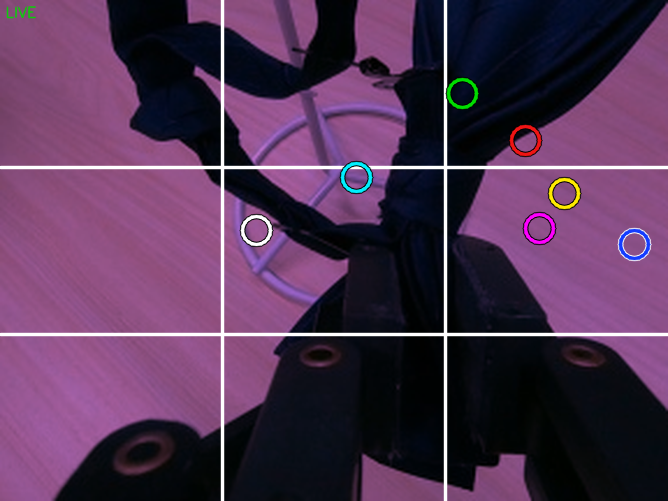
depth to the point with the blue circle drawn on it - 262mm.
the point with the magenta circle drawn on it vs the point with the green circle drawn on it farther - The point with the magenta circle drawn on it.
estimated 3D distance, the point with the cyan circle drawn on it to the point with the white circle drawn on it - 67mm.
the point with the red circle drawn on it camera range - 300mm.
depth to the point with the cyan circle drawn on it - 285mm.
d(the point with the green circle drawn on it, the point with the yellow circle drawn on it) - 220mm.
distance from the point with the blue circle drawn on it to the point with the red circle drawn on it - 89mm.
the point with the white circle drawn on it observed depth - 302mm.
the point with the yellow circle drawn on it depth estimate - 281mm.
